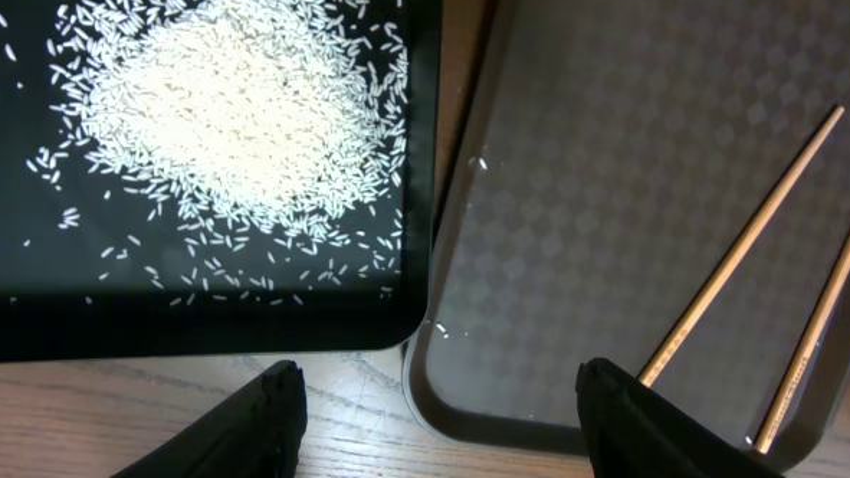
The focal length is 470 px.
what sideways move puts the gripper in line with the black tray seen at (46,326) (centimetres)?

18.9 left

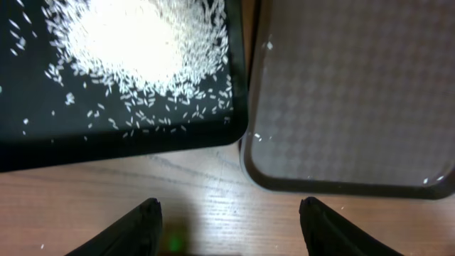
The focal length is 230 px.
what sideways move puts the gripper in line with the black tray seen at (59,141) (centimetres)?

17.5 left

